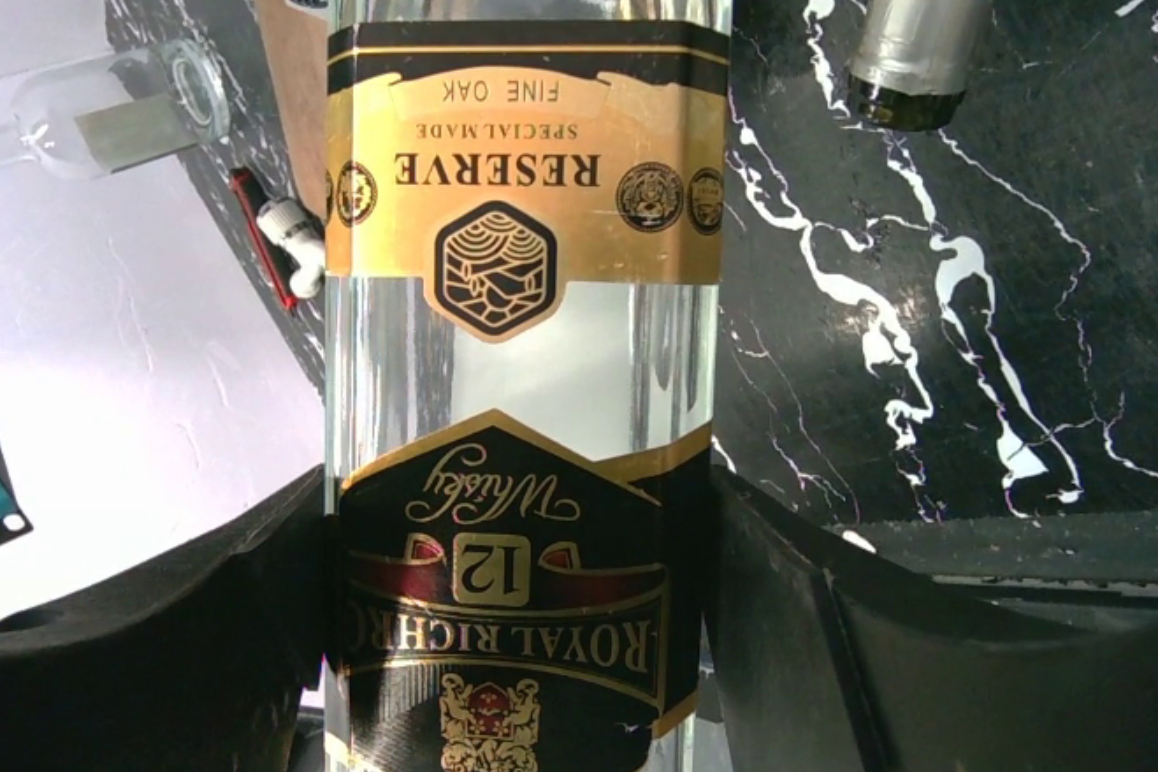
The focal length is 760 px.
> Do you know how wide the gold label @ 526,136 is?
About 59 millimeters, judging by the image.
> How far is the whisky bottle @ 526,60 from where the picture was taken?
The camera is 107 millimeters from the whisky bottle @ 526,60.
